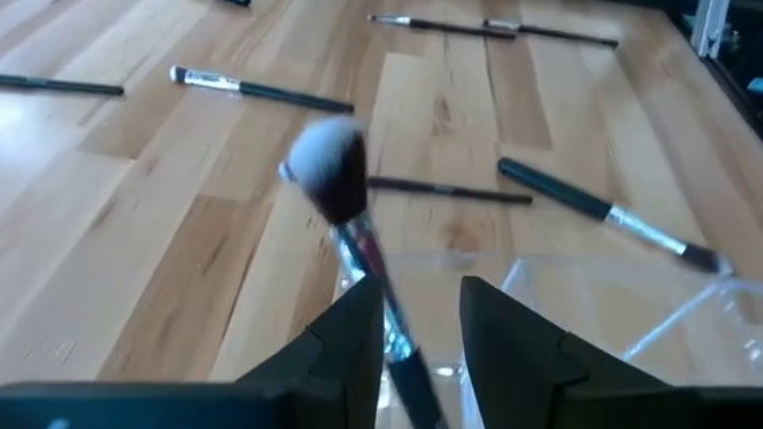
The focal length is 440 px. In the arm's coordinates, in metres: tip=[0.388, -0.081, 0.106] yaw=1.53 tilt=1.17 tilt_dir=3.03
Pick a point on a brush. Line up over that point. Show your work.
Brush: pixel (704, 259)
Where the gripper would land: (407, 367)
Gap right in the image ~ 0.188 m
Gap up in the image ~ 0.103 m
Image right, in the arm's axes = (cos(yaw), sin(yaw)) = (cos(1.53), sin(1.53)) = (0.041, 0.999)
Image up, in the arm's axes = (-sin(yaw), cos(yaw)) = (-0.999, 0.041)
Move = gap right * image right + gap up * image up = 0.188 * (0.041, 0.999) + 0.103 * (-0.999, 0.041) = (-0.095, 0.192) m
Goal = tip + move = (0.388, -0.081) + (-0.095, 0.192) = (0.293, 0.111) m
Length of the move = sqrt((-0.095)**2 + 0.192**2) = 0.214 m
Lined up already (within 0.02 m)? 0.214 >= 0.02, so no
